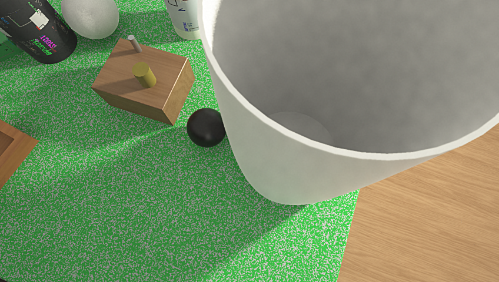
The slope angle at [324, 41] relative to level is 88 degrees.
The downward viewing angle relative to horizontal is 71 degrees.
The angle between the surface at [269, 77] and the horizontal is 87 degrees.
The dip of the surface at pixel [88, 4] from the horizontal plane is 36 degrees.
